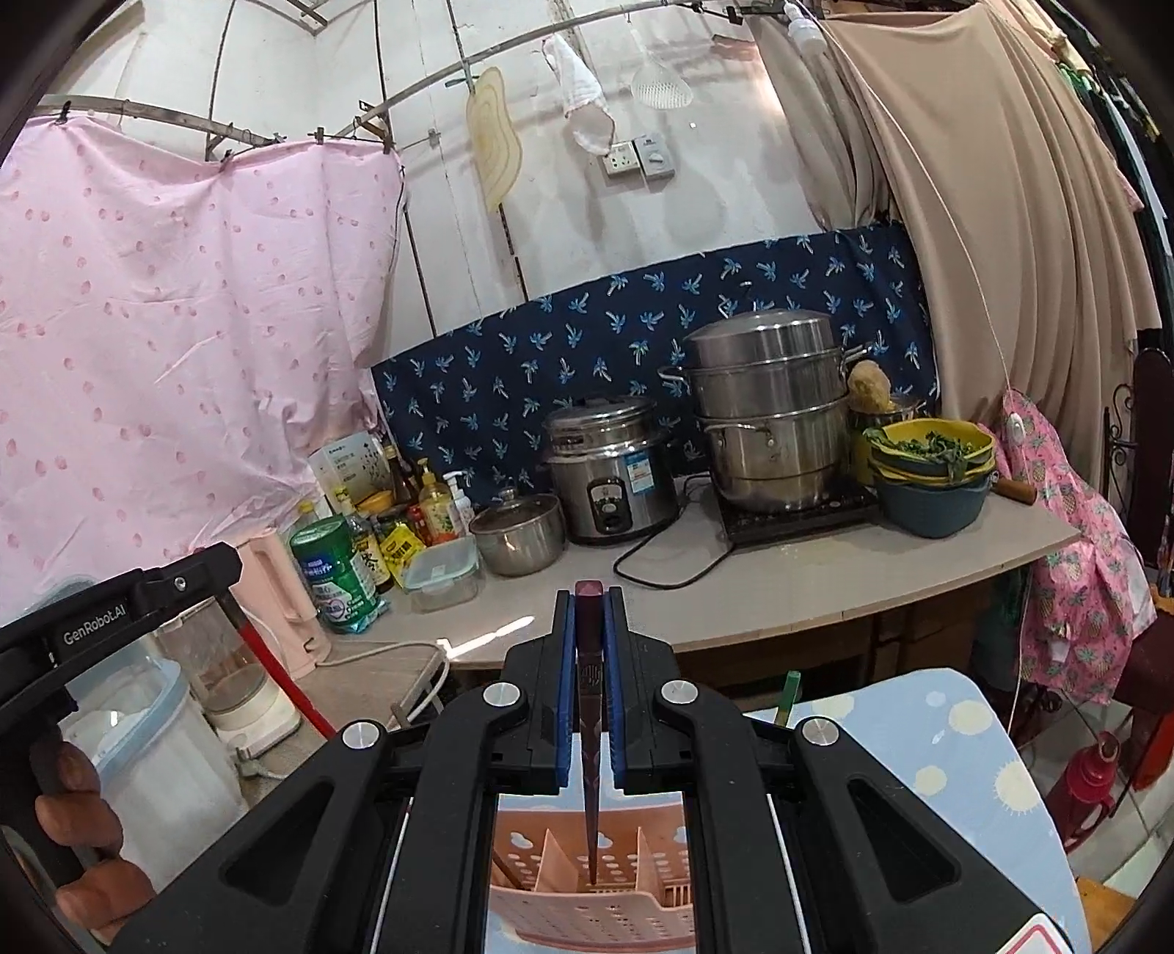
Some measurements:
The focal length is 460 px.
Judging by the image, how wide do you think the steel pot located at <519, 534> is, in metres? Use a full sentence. The real width of the steel pot located at <519, 534> is roughly 0.180 m.
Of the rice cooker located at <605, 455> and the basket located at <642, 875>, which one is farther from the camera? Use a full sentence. Between the basket located at <642, 875> and the rice cooker located at <605, 455>, the more distant from the lens is the rice cooker.
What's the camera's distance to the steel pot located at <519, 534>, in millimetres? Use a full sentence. From the lens, the steel pot located at <519, 534> is about 842 mm away.
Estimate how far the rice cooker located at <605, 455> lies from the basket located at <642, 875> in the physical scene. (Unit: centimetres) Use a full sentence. As the crow flies, the basket located at <642, 875> to the rice cooker located at <605, 455> is 69.1 cm.
